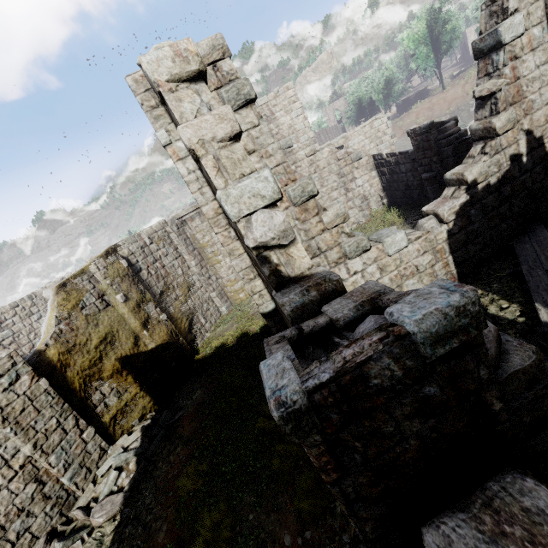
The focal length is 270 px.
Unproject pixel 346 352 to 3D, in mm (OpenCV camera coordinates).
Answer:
(433, 469, 1640)

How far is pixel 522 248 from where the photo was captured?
753cm

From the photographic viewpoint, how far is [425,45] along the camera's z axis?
4322 centimetres

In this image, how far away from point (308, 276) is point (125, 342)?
32.6 feet

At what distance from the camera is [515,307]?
6363 mm

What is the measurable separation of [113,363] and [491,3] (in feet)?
50.9

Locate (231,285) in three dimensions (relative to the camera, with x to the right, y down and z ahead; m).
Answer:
(-2.52, 0.69, 16.30)

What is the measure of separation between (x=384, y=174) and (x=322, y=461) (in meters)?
17.1

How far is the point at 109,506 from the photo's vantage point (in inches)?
293

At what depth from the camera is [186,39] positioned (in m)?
3.66

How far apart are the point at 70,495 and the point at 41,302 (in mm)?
13166

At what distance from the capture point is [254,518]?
5.48 meters

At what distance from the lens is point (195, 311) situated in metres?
14.6

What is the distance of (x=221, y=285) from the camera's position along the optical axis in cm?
1656

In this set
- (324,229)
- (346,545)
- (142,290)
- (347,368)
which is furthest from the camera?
(142,290)

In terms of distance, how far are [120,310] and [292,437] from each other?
37.0 ft

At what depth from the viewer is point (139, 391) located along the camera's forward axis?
1062 cm

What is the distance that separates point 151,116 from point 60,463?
31.6ft

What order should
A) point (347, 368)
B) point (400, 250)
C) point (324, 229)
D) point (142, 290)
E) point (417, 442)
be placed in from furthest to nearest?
1. point (142, 290)
2. point (400, 250)
3. point (324, 229)
4. point (417, 442)
5. point (347, 368)

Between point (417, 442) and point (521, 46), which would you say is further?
point (521, 46)

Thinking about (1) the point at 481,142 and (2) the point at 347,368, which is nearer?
(2) the point at 347,368

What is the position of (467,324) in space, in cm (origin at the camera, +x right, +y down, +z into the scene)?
(113, 29, 159)

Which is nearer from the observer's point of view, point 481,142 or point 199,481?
point 199,481
